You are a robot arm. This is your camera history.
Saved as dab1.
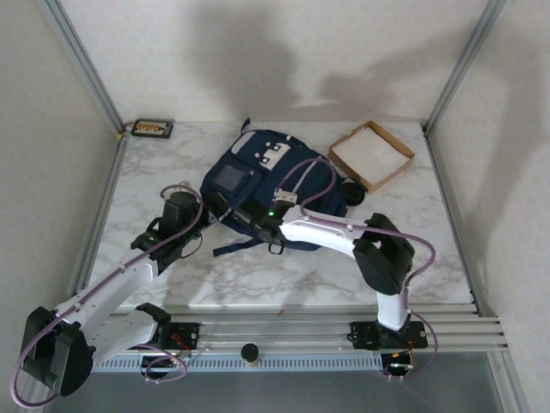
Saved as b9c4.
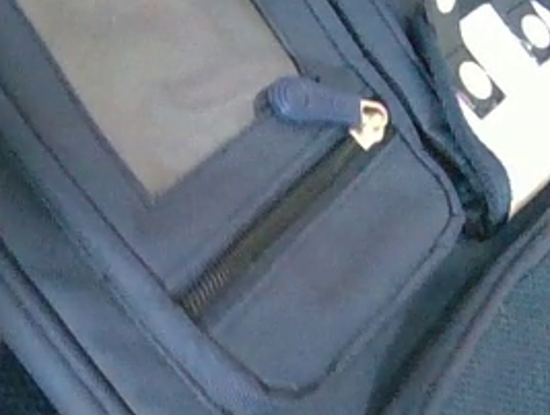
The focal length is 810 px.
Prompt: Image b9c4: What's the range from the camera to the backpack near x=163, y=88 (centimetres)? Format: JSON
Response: {"estimate_cm": 21.7}

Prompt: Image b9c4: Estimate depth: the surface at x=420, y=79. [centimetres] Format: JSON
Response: {"estimate_cm": 28.2}

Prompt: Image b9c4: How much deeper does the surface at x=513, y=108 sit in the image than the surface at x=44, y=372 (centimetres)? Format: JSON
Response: {"estimate_cm": 12.3}

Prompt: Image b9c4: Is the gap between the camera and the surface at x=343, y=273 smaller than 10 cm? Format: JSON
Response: {"estimate": false}

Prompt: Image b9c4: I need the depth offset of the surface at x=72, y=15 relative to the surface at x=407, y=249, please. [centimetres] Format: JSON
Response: {"estimate_cm": -4.5}

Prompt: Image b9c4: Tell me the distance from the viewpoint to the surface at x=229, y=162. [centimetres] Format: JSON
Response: {"estimate_cm": 22.1}

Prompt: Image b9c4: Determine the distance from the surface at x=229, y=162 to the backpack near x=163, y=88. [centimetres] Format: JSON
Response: {"estimate_cm": 2.6}

